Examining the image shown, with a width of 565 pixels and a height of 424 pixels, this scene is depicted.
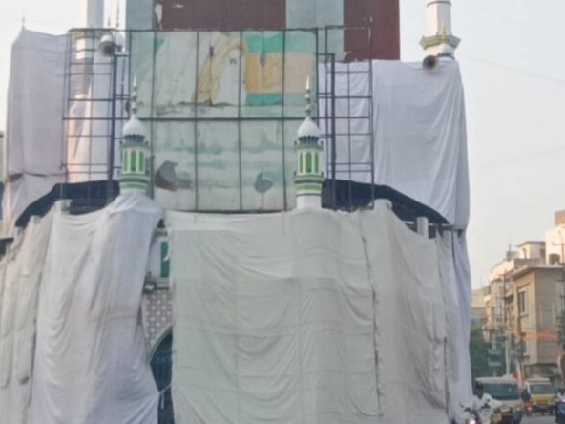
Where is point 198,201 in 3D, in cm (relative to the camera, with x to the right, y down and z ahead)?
(-211, -25, 2776)

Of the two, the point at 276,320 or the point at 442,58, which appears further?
the point at 442,58

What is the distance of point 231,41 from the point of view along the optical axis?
28.0m

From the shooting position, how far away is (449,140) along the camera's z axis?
31250 mm

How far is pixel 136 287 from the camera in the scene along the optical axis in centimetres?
2267

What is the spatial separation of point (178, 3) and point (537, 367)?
48.9 m

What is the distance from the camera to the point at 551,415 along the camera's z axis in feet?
178

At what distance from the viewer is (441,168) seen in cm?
3102

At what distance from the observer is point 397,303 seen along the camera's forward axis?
2469 cm

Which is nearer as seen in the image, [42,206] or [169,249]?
[169,249]

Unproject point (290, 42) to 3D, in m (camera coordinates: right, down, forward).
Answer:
(0.21, -4.30, 28.15)

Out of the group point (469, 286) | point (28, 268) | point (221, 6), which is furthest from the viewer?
point (221, 6)

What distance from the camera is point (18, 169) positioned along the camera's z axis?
30788 mm

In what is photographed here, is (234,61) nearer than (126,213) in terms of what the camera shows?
No

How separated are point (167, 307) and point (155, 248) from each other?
1.29m

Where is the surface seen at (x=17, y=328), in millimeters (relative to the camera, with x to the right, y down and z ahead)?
(-6406, 2805, 26863)

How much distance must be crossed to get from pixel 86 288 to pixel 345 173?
9156 millimetres

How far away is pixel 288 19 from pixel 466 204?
974 cm

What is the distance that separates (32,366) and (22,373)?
442mm

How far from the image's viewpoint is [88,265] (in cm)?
2356

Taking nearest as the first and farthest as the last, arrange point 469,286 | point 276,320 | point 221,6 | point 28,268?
point 276,320
point 28,268
point 469,286
point 221,6

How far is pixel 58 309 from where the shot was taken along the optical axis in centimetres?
2397

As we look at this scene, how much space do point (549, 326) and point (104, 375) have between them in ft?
195
